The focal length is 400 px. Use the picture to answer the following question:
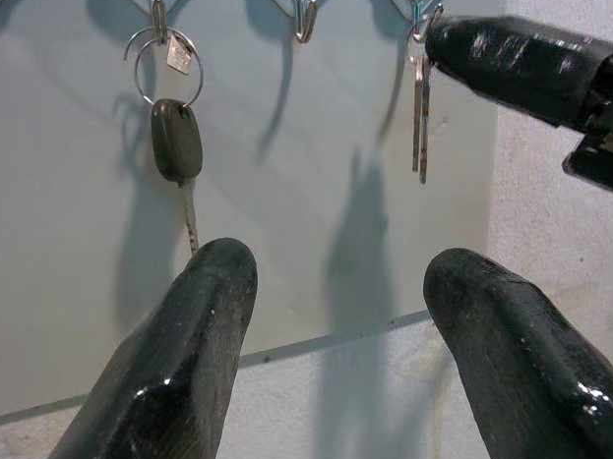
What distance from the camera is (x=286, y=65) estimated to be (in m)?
0.183

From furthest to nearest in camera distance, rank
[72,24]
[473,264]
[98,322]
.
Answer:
[98,322] > [72,24] > [473,264]

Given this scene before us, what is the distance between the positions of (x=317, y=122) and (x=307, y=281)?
0.281 ft

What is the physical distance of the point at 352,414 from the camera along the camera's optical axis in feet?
0.880

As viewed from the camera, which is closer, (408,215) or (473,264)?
(473,264)

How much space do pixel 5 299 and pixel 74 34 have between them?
0.383 feet

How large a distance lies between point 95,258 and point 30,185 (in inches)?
1.57

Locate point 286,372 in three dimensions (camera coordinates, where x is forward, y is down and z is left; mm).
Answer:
(240, 85, 12)

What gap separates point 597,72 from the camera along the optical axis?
4.88 inches

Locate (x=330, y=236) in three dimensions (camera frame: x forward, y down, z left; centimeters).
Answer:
(21.8, 0.4, -1.3)

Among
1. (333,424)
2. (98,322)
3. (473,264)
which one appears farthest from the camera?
(333,424)

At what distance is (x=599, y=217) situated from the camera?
291mm

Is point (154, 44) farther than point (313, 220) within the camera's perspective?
No

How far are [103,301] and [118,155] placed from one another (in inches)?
2.75

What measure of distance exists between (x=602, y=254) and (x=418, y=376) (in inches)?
6.89

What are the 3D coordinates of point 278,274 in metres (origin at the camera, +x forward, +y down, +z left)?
(0.215, 0.024, 0.015)

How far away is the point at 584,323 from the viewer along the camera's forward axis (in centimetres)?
32.2

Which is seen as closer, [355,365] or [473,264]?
[473,264]

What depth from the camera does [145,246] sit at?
188 mm

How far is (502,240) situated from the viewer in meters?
0.264

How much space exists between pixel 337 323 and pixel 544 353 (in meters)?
0.184

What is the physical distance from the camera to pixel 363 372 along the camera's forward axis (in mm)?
260

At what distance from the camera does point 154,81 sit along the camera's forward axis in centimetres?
16.7
